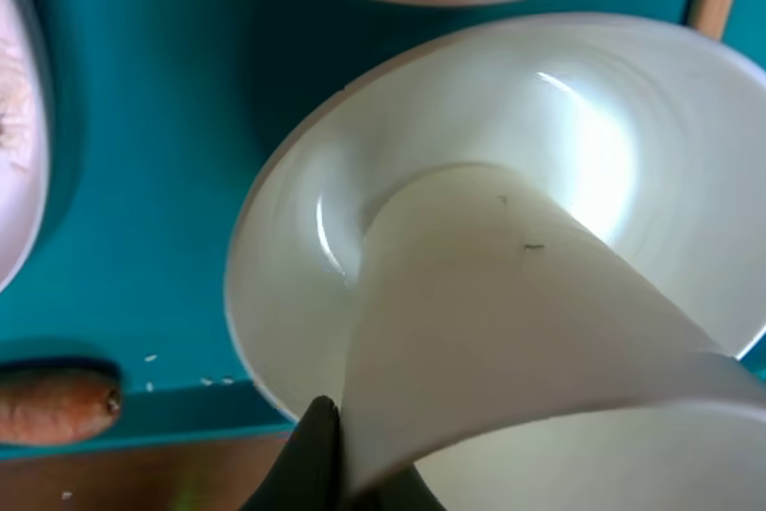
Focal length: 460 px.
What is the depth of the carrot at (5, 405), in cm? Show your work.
Physical size: about 2.5 cm
Edges: (5, 372), (5, 442)
Apparent size = 442 - 372 = 70 px
Distance from the camera = focal length * physical size / apparent size = 460 * 2.5 / 70 = 16.4 cm
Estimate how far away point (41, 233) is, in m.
0.15
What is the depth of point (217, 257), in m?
0.15
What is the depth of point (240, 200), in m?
0.14
